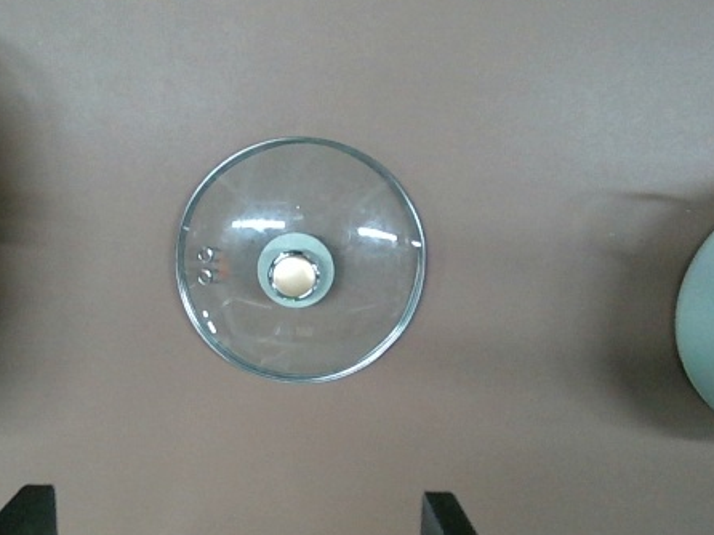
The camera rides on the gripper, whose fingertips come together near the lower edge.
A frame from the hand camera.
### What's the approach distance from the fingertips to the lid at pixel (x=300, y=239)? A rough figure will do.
41 cm.

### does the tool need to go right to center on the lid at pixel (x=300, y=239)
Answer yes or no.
yes

